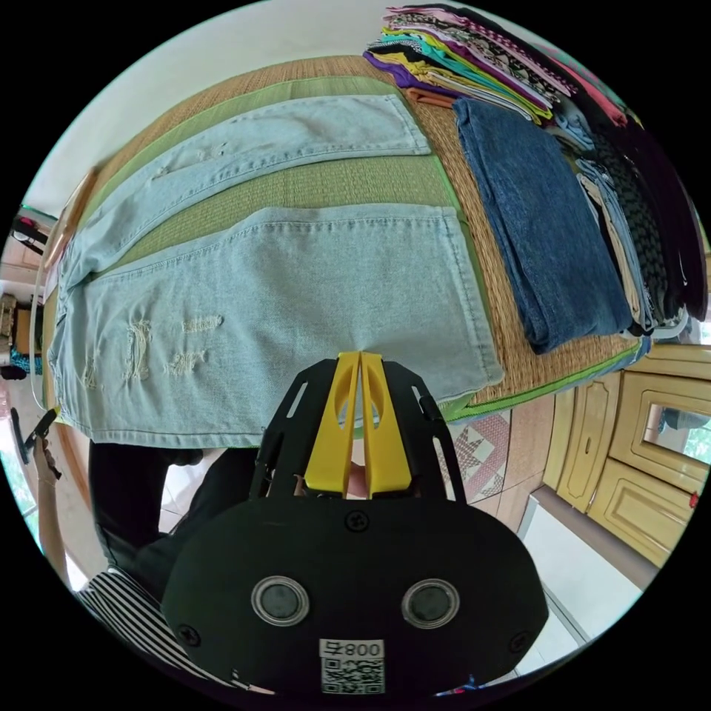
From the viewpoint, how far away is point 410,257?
7.88 inches

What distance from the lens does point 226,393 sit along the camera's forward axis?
0.649 feet

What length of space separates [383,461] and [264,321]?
7.33 inches

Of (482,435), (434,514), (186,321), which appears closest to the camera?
(434,514)

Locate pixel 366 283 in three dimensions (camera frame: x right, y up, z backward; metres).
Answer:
(0.009, 0.081, -0.202)

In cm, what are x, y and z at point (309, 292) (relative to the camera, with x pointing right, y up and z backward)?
(-5.0, 7.2, -20.2)

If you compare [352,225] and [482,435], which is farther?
[482,435]

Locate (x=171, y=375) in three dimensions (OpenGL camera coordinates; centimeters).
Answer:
(-22.5, -1.5, -18.9)

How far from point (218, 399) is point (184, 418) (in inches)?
2.46

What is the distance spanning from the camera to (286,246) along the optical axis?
19.8cm

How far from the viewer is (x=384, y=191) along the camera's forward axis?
20.3cm

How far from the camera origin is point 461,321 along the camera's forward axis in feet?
0.67

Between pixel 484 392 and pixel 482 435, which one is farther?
pixel 482 435

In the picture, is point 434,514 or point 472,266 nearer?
point 434,514

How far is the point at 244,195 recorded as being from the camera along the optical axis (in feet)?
0.65

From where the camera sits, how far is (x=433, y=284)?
0.663ft

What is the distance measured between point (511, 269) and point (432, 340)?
146 millimetres

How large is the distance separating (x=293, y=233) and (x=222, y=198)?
142 millimetres

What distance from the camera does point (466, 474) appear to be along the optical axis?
2.994 ft

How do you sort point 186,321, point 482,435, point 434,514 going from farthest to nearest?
1. point 482,435
2. point 186,321
3. point 434,514

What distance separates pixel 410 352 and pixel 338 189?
216 millimetres

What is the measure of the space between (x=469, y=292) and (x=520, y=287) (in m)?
0.07

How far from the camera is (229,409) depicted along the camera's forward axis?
0.20m
